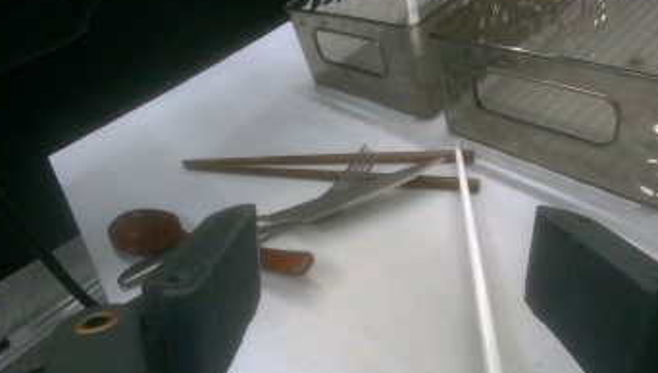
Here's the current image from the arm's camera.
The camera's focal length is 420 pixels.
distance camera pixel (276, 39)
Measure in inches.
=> Approx. 21.0 inches.
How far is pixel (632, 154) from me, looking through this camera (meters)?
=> Approx. 0.197 meters.
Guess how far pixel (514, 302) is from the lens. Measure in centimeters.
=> Approx. 19.7 centimeters.
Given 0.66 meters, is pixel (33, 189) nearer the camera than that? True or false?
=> False.
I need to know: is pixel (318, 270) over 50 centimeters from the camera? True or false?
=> False.
